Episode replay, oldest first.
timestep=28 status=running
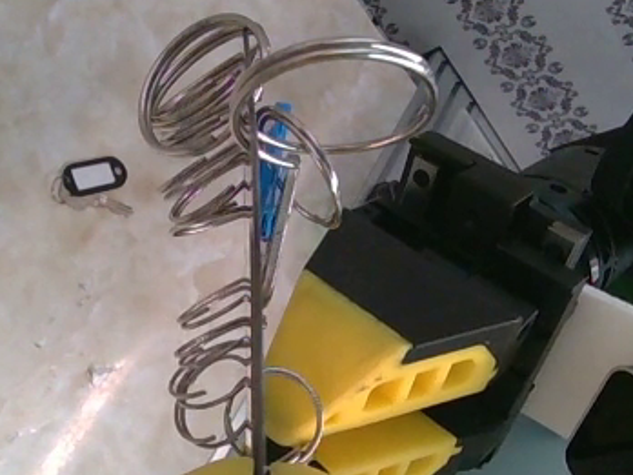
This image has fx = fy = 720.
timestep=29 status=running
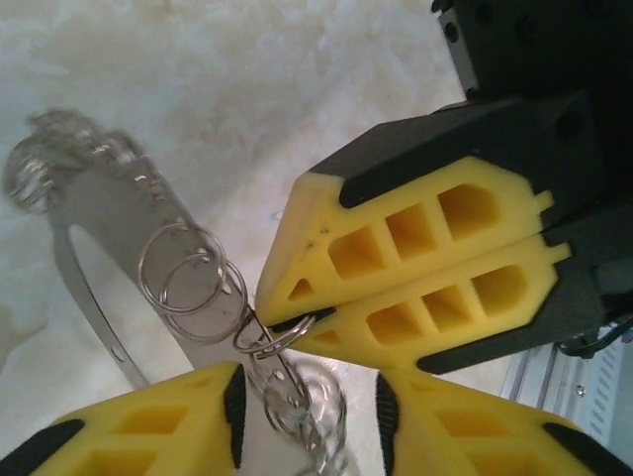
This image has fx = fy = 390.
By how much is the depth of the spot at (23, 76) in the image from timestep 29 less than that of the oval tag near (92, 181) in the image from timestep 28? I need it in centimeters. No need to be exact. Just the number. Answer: 25
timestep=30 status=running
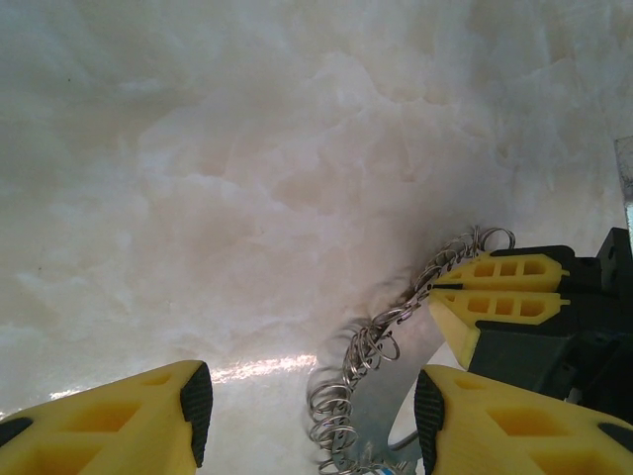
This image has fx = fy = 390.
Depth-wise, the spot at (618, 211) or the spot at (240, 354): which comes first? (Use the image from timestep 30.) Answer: spot at (240, 354)
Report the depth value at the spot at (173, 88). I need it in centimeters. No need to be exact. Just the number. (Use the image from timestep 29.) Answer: 24
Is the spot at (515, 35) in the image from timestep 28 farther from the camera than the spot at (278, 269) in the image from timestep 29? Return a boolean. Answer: true
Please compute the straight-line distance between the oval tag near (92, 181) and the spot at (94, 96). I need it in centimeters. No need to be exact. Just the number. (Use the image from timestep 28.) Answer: 6
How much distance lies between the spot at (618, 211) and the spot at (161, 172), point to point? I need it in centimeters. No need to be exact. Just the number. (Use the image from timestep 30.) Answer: 41
